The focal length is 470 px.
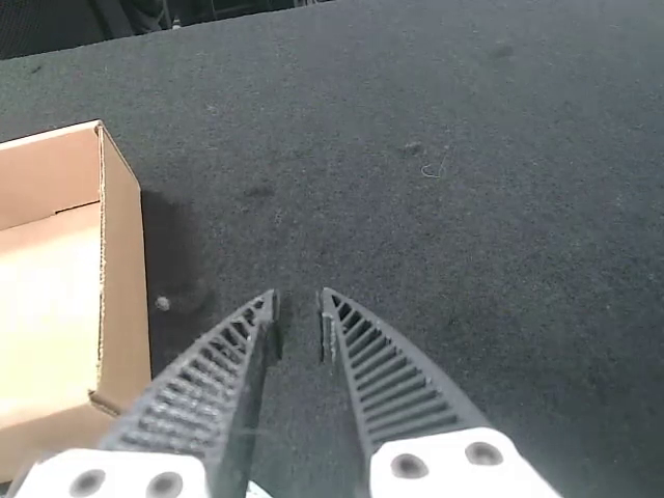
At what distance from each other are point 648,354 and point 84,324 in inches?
9.65

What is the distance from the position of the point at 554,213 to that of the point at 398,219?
0.07 m

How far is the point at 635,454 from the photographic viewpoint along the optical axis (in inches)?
6.67

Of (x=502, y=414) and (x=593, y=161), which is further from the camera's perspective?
(x=593, y=161)

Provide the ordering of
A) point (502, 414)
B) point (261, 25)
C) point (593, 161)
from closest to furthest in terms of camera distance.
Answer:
point (502, 414) < point (593, 161) < point (261, 25)

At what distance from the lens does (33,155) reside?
0.744ft

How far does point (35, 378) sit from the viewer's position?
0.687ft

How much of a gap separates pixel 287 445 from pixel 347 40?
264 mm

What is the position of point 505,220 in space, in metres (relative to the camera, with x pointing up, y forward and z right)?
(0.012, 0.232, 0.089)

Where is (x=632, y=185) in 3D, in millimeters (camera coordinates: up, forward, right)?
(29, 235, 153)

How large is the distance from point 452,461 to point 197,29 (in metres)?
0.36

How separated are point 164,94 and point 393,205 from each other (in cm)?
17.9

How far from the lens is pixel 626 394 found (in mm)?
181

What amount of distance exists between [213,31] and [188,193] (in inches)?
6.06

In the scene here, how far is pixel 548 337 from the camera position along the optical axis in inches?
7.75

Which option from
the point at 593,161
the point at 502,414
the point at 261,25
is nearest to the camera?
the point at 502,414

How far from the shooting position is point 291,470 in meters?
0.18

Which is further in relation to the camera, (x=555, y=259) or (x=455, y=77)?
(x=455, y=77)

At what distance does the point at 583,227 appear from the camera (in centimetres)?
22.4

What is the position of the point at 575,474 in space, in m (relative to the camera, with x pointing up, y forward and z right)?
(-0.083, 0.169, 0.090)

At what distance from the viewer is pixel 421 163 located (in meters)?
0.26

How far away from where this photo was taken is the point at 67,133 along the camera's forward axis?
223 mm
